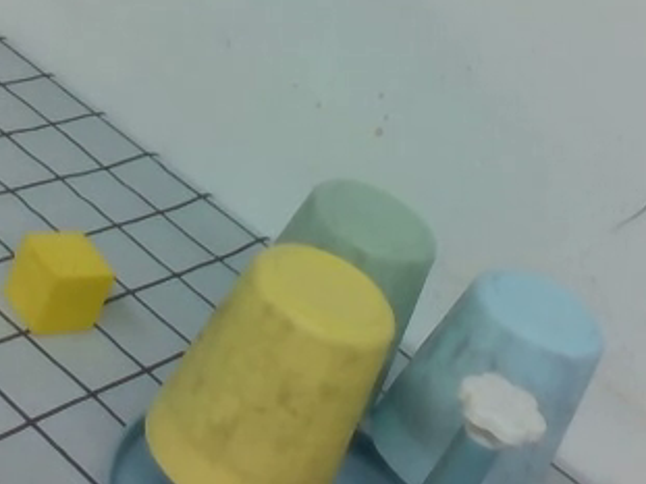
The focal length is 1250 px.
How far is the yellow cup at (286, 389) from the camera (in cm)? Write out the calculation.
Actual size: about 5.7 cm
Endpoints: (191, 345), (357, 423)
Apparent size = sqrt((357 - 191)^2 + (423 - 345)^2) = 183 px
Distance = focal length * actual size / apparent size = 1250 * 5.7 / 183 = 38.9 cm
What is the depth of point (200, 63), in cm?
67.9
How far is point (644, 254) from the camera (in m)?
0.565
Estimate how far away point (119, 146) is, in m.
0.686
